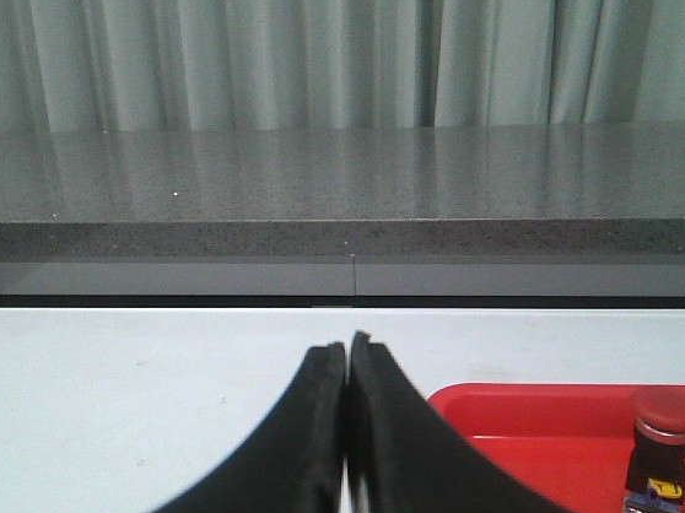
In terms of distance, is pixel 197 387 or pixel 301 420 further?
pixel 197 387

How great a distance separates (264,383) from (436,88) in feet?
2.75

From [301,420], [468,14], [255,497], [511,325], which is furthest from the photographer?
[468,14]

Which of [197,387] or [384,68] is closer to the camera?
[197,387]

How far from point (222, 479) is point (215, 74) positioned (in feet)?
4.01

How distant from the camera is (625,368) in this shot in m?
0.52

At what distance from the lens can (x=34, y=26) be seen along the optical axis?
1.15 metres

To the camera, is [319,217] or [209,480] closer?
[209,480]

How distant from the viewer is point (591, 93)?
114.4cm

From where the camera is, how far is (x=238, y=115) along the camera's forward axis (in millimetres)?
1247

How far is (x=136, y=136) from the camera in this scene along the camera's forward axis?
1172mm

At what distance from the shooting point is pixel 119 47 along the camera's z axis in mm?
1163

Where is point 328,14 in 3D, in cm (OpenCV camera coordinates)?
(-2.7, -46.0, 113.8)

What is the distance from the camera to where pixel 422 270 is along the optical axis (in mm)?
632

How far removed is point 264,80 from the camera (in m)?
1.18

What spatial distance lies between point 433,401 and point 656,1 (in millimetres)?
1036

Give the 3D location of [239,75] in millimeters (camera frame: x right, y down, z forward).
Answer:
(-206, -365, 1209)

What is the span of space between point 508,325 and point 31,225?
0.51m

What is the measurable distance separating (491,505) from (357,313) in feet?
1.86

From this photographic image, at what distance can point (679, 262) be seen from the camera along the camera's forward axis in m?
0.60

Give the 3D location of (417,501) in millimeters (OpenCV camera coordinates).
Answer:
(8, 26, 65)

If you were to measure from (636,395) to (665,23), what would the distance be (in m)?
1.03

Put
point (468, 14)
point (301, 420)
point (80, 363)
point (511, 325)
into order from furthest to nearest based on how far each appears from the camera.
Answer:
point (468, 14) → point (511, 325) → point (80, 363) → point (301, 420)
